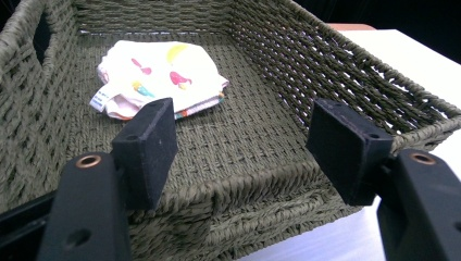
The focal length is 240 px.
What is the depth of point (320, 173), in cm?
10.2
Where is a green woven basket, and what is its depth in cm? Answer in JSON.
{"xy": [250, 195], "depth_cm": 10.3}
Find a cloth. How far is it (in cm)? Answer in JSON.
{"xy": [149, 72], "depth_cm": 29.8}
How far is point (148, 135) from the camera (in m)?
0.078
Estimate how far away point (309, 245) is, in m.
0.198
